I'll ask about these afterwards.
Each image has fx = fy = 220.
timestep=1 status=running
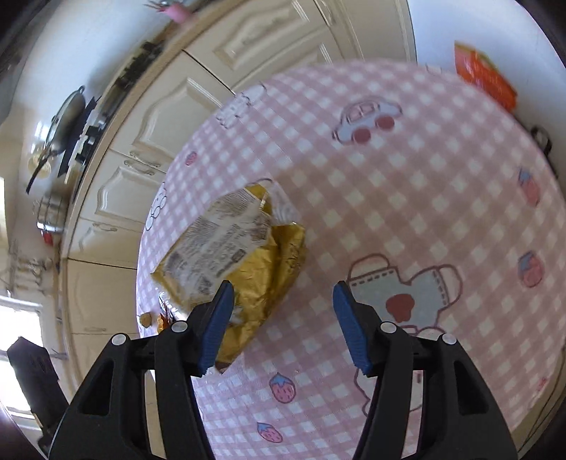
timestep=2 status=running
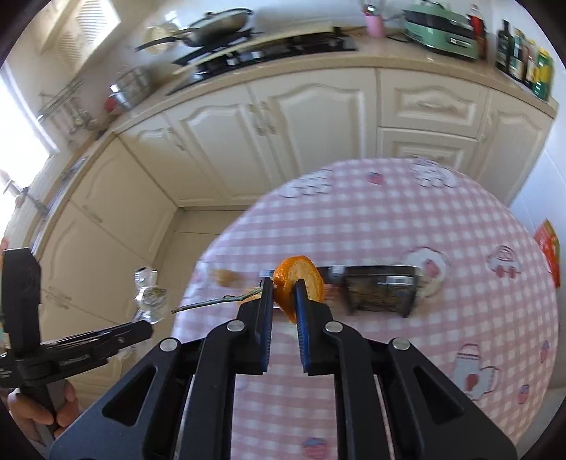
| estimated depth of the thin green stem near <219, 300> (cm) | 24.8 |
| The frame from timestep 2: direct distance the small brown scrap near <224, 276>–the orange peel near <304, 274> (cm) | 15.6 |
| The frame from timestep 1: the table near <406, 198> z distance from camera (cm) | 14.6 |
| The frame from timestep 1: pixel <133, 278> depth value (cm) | 115.0 |
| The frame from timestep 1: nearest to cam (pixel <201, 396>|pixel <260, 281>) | pixel <260, 281> |
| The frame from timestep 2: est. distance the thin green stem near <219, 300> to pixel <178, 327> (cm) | 7.7 |
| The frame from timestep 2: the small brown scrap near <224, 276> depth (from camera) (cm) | 26.1 |
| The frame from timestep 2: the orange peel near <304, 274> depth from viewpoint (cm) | 13.4 |
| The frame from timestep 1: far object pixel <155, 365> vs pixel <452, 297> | pixel <452, 297> |
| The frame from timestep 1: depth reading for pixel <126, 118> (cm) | 47.8 |
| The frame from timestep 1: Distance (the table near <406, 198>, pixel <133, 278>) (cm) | 150.1 |
